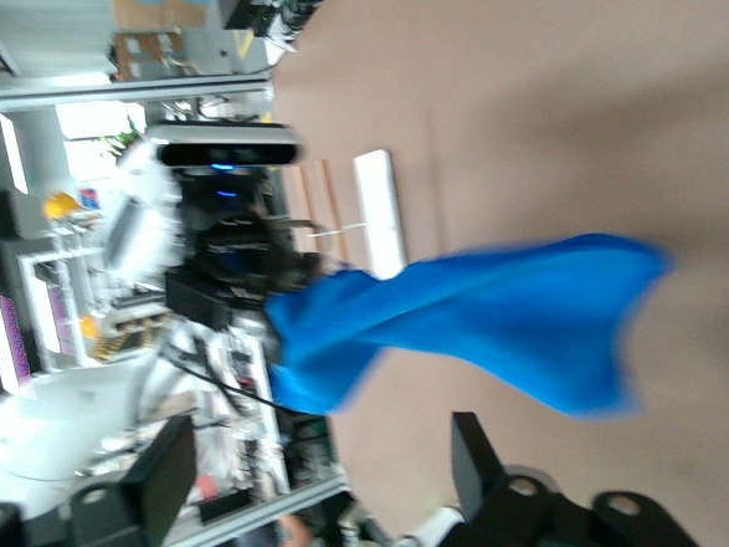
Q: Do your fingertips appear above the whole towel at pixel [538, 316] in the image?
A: No.
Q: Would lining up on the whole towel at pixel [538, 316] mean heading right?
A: Yes.
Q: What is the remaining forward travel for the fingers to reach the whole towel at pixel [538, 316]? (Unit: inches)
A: Around 5.2 in to go.
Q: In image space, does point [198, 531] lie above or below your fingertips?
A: Point [198, 531] appears below the fingertips in the photo.
